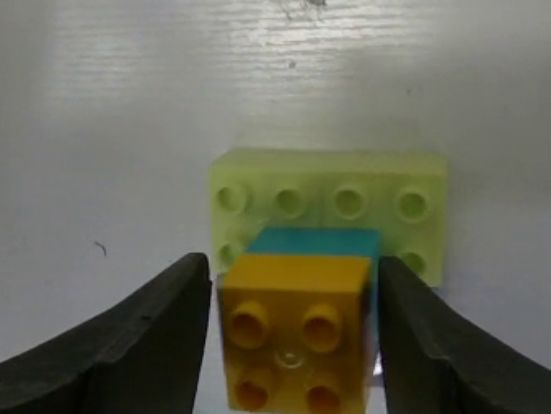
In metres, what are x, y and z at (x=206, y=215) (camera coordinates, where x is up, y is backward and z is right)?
(-0.003, -0.198, -0.021)

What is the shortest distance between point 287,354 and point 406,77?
8.1cm

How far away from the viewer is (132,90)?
19.2cm

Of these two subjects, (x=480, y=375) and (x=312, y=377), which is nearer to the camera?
(x=480, y=375)

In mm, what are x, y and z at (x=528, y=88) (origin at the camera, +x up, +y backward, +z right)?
(31, -163, 67)

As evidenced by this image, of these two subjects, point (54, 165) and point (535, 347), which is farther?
point (54, 165)

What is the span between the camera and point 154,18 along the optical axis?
18.4cm

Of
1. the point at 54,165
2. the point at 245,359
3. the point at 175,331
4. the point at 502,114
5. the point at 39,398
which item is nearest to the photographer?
the point at 39,398

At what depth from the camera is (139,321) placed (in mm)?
103

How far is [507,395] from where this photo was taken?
7.1cm

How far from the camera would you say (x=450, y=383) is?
0.077 m

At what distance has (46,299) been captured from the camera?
0.224 m

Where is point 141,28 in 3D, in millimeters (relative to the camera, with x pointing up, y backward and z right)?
(52, -186, -39)

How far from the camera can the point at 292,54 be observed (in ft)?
0.580

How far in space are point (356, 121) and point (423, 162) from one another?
0.88 inches

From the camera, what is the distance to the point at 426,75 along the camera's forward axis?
0.555ft

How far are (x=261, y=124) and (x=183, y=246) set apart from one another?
0.048m

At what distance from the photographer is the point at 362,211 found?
162mm

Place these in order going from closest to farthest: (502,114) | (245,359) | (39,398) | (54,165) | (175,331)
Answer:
(39,398), (175,331), (245,359), (502,114), (54,165)

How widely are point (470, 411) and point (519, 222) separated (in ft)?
0.398

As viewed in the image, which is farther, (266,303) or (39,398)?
(266,303)
